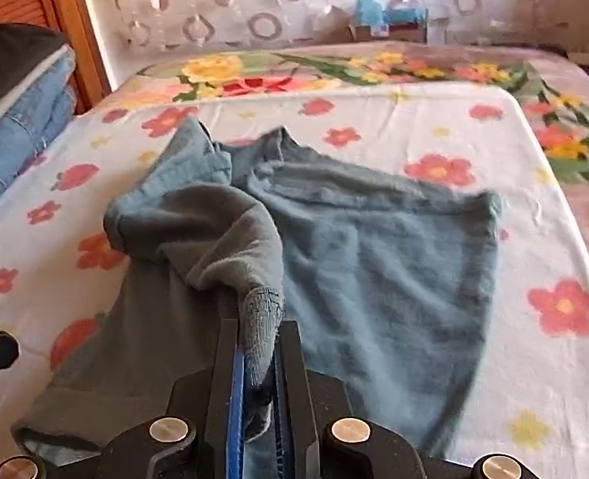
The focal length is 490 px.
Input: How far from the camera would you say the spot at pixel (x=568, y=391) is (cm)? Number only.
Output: 20
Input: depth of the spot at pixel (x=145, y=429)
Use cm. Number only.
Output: 8
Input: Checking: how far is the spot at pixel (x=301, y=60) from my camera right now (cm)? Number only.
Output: 146
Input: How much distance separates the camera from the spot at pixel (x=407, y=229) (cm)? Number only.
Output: 29
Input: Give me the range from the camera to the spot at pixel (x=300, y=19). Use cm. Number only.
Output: 205
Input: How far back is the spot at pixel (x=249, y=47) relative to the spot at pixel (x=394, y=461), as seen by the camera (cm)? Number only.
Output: 210
